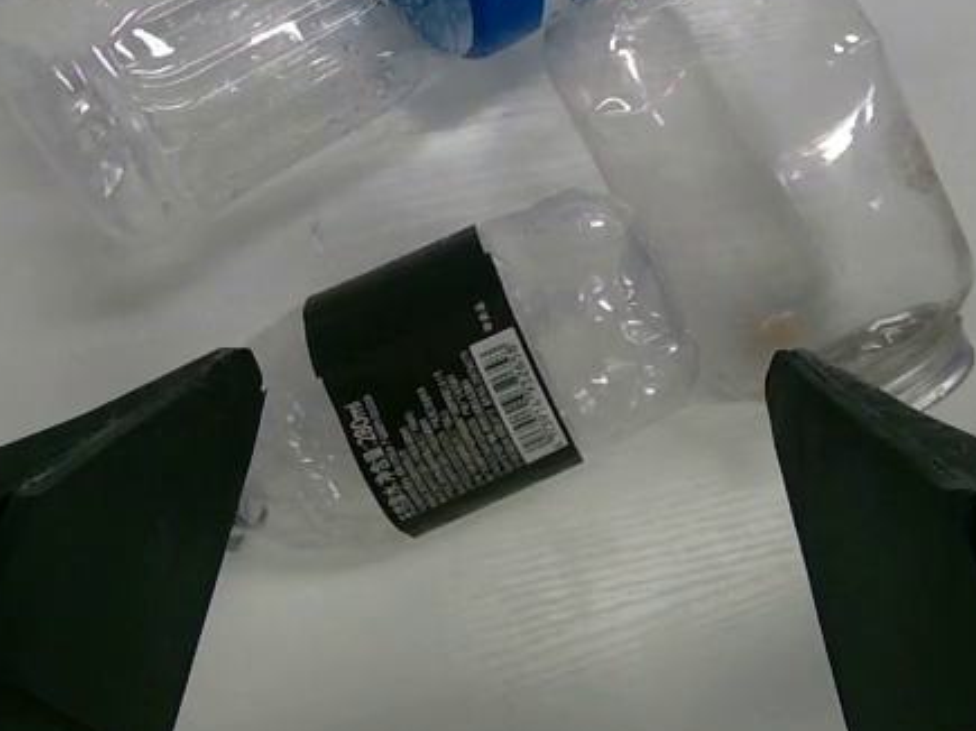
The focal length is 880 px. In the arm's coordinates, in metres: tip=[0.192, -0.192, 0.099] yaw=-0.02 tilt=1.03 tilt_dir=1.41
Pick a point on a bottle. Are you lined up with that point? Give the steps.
Bottle: pixel (297, 5)
Spot straight below the gripper: (483, 367)
Gap right in the image ≈ -0.041 m
Gap up in the image ≈ 0.093 m
Image right, in the arm's axes = (cos(yaw), sin(yaw)) = (cos(-0.02), sin(-0.02)) = (1.000, -0.020)
Image up, in the arm's axes = (-sin(yaw), cos(yaw)) = (0.020, 1.000)
Move = gap right × image right + gap up × image up = -0.041 × (1.000, -0.020) + 0.093 × (0.020, 1.000) = (-0.039, 0.094) m
Goal = tip + move = (0.192, -0.192) + (-0.039, 0.094) = (0.153, -0.098) m
Length of the move = √((-0.039)² + 0.094²) = 0.102 m
Lined up (within 0.02 m)? 0.102 ≥ 0.02, so no
